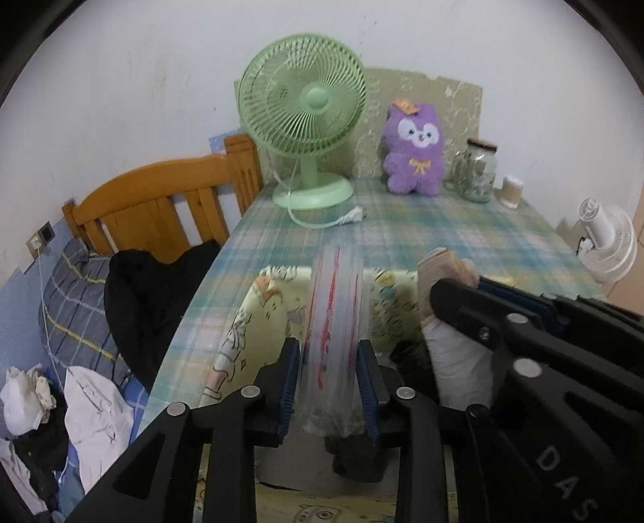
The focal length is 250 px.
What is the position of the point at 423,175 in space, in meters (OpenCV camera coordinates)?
(0.203, -0.218, 0.449)

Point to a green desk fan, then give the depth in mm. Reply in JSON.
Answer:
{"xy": [306, 104], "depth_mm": 287}

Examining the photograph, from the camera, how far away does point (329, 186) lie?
48.4 centimetres

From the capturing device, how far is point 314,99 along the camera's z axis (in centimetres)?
28.4

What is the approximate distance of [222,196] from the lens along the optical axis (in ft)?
2.014

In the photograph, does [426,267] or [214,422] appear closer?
[214,422]

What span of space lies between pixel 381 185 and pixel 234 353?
0.511 m

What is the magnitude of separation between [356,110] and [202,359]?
16.69 inches

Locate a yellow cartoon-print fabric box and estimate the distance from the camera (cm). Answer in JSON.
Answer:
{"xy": [266, 289], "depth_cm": 16.9}

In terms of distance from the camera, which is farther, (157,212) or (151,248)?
(151,248)

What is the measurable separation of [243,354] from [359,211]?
1.056 feet

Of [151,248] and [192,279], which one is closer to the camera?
[192,279]

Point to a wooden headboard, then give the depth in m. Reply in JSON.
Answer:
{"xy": [161, 201], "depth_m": 0.600}

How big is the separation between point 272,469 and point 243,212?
0.595 meters

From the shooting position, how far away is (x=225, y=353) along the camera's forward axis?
4.88 inches

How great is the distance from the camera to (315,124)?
12.51 inches

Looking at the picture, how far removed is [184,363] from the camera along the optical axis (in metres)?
0.224

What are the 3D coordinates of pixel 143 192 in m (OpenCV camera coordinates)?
(-0.553, -0.273, 0.573)

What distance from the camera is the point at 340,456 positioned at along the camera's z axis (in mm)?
128

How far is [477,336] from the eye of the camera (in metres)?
0.075
